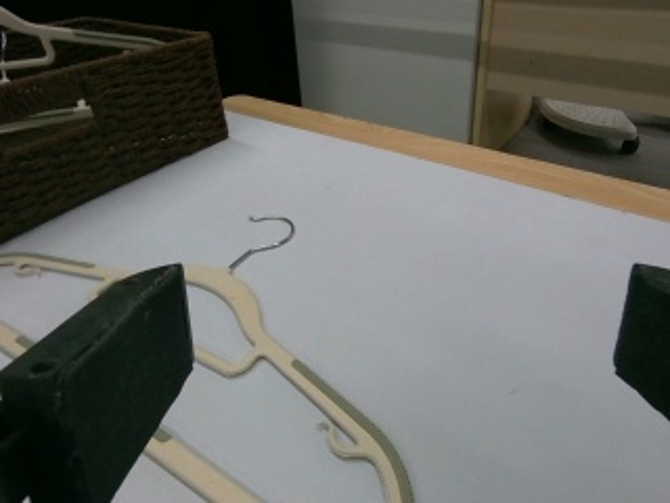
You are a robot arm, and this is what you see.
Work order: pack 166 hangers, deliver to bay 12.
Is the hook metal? Yes, it looks like metal.
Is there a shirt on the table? No, there is no shirt on the table.
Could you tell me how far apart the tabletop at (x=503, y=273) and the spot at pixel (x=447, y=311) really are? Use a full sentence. Taking depth into account, the tabletop at (x=503, y=273) and the spot at pixel (x=447, y=311) are 58 mm apart.
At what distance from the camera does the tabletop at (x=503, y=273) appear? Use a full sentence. The photo places the tabletop at (x=503, y=273) at a depth of 326 mm.
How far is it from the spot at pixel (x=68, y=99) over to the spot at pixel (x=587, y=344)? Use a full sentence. Taking depth into account, the spot at pixel (x=68, y=99) and the spot at pixel (x=587, y=344) are 459 mm apart.
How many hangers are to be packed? The work order says to pack 166 hangers.
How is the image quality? The image is a bit grainy and soft, but the main objects are easy to make out.
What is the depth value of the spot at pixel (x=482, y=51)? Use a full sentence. The range from the camera to the spot at pixel (x=482, y=51) is 1395 mm.
